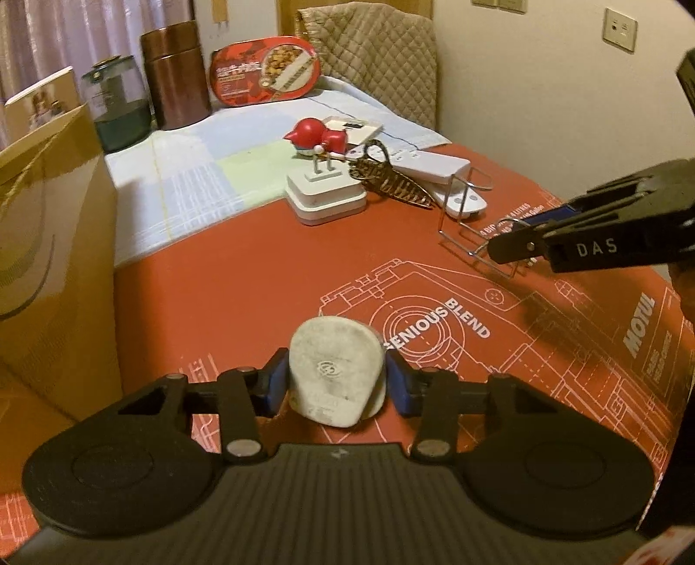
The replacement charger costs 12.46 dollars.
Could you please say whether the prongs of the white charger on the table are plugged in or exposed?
The charger's prongs are exposed and pointing upward.

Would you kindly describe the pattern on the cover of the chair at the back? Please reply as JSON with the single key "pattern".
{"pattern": "quilted diamonds"}

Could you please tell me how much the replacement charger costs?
The replacement charger costs 12.46 dollars.

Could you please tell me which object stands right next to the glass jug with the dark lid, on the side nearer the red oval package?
The brown cylindrical container

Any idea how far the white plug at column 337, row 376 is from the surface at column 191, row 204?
255 mm

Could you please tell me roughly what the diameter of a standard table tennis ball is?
About 40 millimetres

